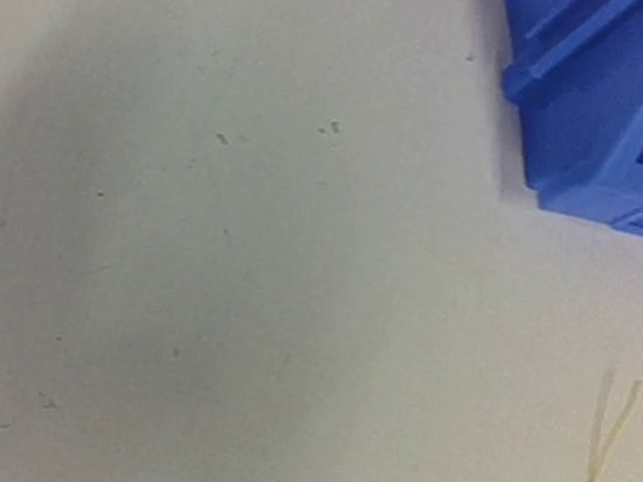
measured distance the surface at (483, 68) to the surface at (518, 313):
11.2 cm
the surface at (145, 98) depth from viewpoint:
20.2 cm
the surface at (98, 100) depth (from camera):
19.5 cm
